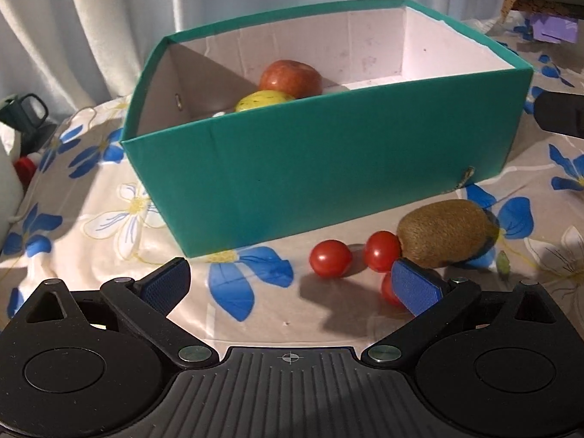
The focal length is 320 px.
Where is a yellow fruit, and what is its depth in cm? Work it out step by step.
Location: (272, 95)
Endpoints: (237, 103), (286, 93)
Size in pixels = sqrt((286 - 237)**2 + (103 - 93)**2) = 50 px
True size ~ 4.4 cm
Distance = focal length * true size / size in pixels = 320 * 4.4 / 50 = 28.2 cm
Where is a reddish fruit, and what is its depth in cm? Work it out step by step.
Location: (330, 258)
Endpoints: (313, 248), (347, 269)
Size in pixels = sqrt((347 - 313)**2 + (269 - 248)**2) = 40 px
True size ~ 2.5 cm
Distance = focal length * true size / size in pixels = 320 * 2.5 / 40 = 20.0 cm
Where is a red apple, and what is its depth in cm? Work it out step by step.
Location: (292, 78)
Endpoints: (264, 71), (321, 86)
Size in pixels = sqrt((321 - 264)**2 + (86 - 71)**2) = 59 px
True size ~ 6.0 cm
Distance = focal length * true size / size in pixels = 320 * 6.0 / 59 = 32.5 cm
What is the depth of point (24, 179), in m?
0.333
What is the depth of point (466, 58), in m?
0.255
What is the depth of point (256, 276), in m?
0.211
